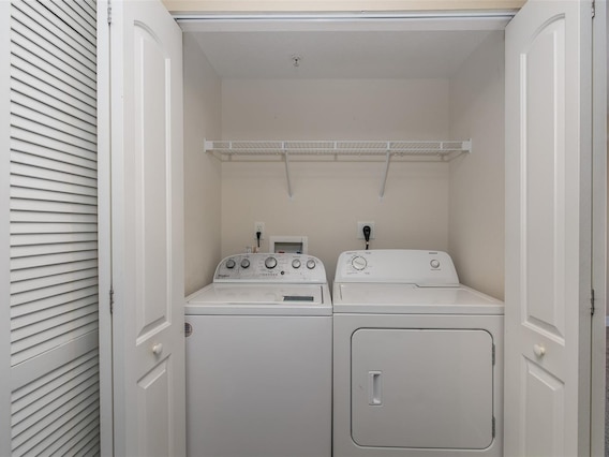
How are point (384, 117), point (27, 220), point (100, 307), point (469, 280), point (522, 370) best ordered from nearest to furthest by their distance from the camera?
point (27, 220), point (100, 307), point (522, 370), point (469, 280), point (384, 117)

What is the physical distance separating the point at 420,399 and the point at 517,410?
0.41m

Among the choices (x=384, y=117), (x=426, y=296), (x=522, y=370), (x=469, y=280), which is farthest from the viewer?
(x=384, y=117)

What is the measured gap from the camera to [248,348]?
5.09ft

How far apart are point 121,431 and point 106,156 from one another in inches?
37.0

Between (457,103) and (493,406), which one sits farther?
(457,103)

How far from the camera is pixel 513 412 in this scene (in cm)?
138

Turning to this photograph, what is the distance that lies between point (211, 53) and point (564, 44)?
6.14ft

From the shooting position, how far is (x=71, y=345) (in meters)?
1.07

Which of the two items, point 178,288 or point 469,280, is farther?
point 469,280

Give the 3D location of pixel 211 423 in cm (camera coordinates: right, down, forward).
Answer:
(-46, 98, 158)

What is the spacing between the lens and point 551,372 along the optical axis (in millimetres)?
1135

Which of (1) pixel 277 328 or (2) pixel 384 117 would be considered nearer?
(1) pixel 277 328

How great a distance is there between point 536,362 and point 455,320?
1.14 feet

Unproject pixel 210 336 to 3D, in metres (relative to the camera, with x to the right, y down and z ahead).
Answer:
(-0.47, 0.54, 1.57)

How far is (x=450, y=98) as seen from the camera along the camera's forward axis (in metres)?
2.30

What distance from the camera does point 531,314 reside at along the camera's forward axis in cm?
125

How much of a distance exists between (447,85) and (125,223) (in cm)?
237

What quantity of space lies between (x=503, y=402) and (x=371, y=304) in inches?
31.4

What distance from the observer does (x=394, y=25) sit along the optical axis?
1.46m

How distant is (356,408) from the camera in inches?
60.2

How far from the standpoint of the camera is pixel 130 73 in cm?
109

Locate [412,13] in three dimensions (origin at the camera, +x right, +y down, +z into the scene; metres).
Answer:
(0.50, -0.99, 1.40)
